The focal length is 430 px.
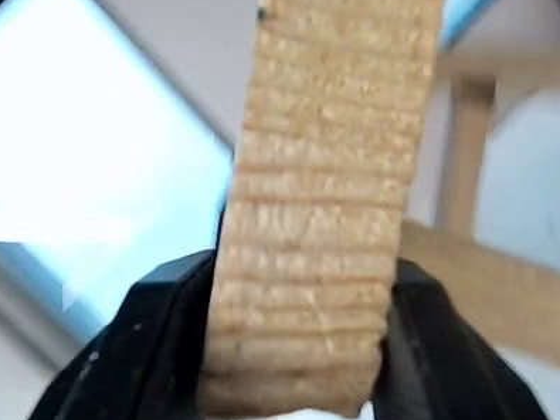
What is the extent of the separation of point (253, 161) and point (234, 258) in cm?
1.7

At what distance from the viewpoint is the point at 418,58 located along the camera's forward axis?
0.252 ft

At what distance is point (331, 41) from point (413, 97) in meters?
0.017

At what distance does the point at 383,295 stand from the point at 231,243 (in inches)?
1.06

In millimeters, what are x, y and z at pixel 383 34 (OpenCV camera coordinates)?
(18, -30, 76)

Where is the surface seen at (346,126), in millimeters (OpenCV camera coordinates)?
(12, -14, 75)

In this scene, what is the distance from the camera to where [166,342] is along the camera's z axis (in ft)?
0.203

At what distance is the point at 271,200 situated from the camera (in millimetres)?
72

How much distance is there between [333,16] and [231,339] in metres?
0.057

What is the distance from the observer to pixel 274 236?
0.234 feet

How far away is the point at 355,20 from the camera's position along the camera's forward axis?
0.076 metres

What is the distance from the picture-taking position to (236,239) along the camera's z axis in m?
0.071

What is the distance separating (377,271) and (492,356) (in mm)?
22

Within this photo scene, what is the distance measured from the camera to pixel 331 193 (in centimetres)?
7.4

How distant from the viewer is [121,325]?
65 mm

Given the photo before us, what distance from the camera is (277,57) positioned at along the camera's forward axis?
2.92 inches

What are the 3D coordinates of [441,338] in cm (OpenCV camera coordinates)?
(2.3, 1.9, 6.0)
